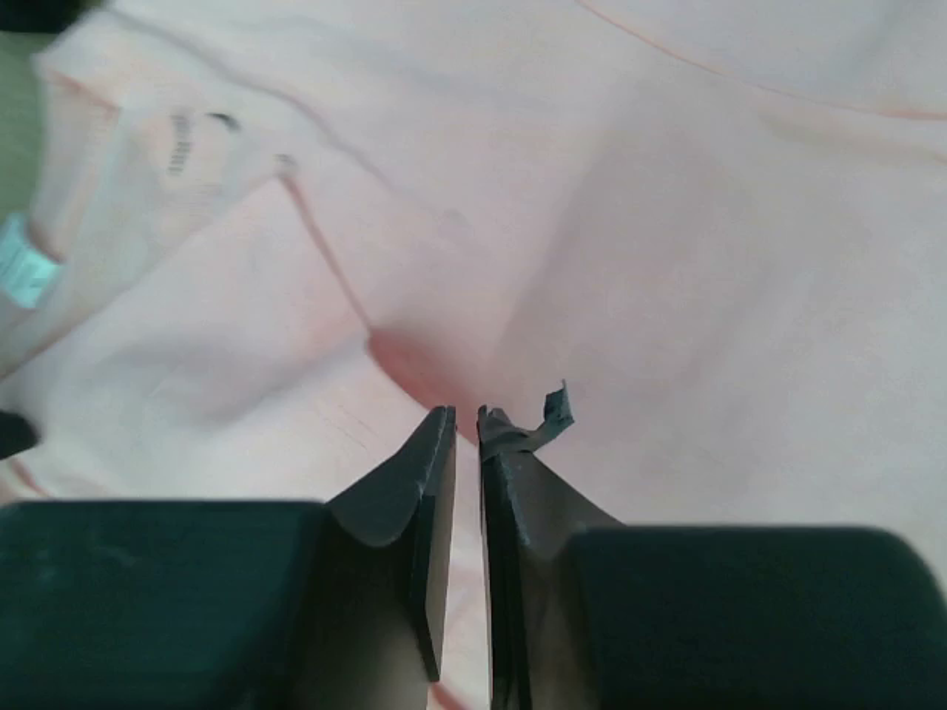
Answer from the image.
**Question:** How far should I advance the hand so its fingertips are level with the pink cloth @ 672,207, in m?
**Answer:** That'd be 0.07 m.

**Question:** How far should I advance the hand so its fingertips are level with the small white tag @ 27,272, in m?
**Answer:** That'd be 0.10 m.

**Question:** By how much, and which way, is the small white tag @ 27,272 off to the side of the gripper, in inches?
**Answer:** From here, 7 in to the left.

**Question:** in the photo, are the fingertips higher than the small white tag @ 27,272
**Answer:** No.

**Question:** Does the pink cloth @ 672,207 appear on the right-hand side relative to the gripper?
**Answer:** Yes.

